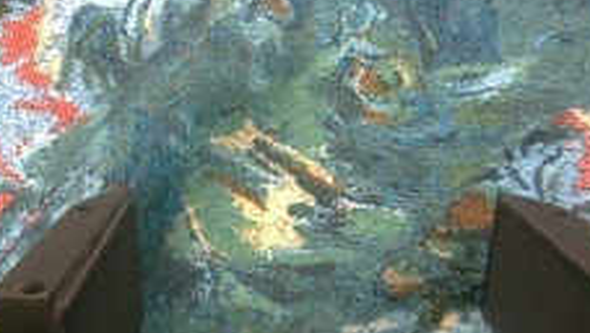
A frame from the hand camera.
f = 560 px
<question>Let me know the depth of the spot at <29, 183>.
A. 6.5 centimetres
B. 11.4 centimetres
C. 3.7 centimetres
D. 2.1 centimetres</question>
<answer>B. 11.4 centimetres</answer>
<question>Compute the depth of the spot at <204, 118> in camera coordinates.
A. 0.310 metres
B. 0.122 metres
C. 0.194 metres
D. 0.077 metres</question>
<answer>B. 0.122 metres</answer>
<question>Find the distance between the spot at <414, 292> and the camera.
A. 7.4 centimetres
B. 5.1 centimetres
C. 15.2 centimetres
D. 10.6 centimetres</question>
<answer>D. 10.6 centimetres</answer>
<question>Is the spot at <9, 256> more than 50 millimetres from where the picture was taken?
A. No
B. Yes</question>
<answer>B. Yes</answer>
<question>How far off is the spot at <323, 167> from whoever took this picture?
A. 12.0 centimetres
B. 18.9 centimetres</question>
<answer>A. 12.0 centimetres</answer>
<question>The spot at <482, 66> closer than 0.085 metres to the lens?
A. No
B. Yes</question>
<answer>A. No</answer>
